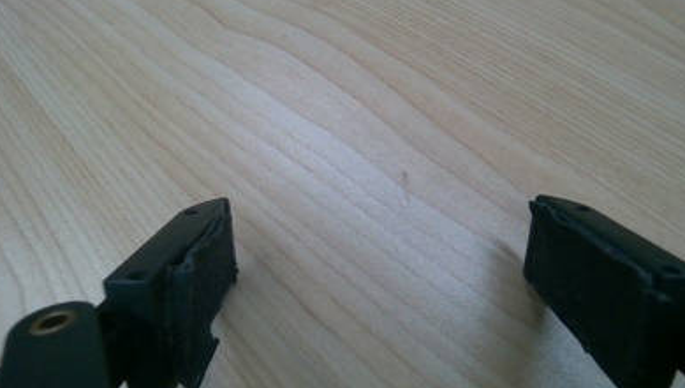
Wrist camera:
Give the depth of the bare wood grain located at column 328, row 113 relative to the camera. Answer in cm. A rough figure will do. ~14 centimetres
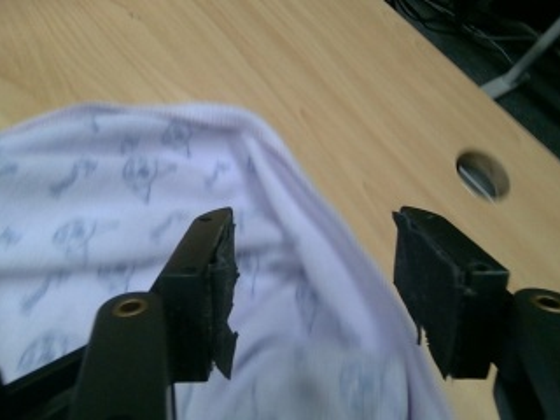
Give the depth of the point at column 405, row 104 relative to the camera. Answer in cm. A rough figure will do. ~33 centimetres
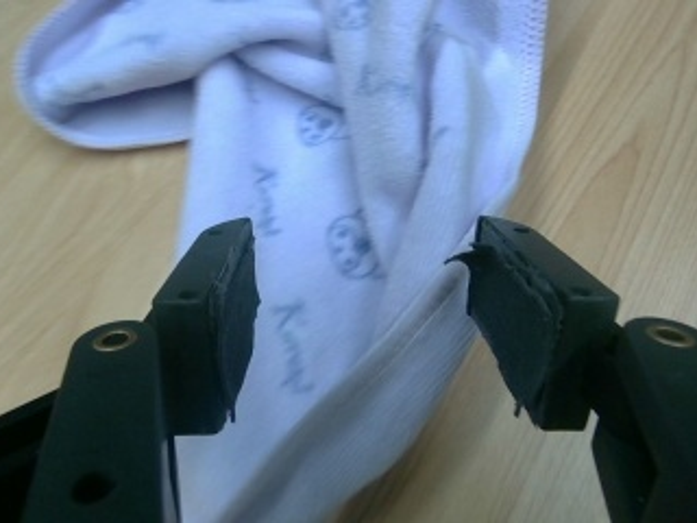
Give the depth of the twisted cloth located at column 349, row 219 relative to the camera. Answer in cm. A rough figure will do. ~16 centimetres
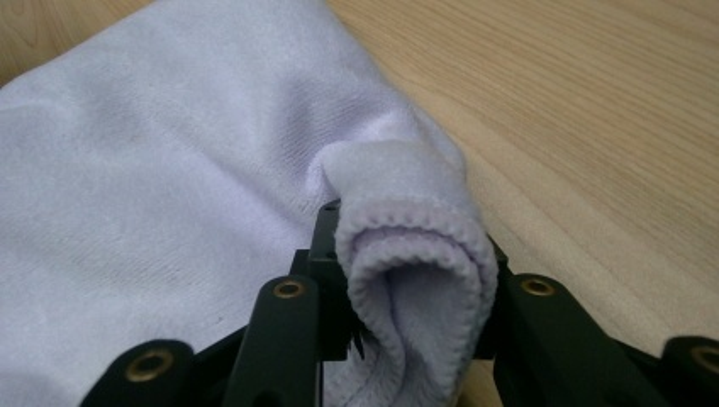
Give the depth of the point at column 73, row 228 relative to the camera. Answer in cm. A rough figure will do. ~11 centimetres
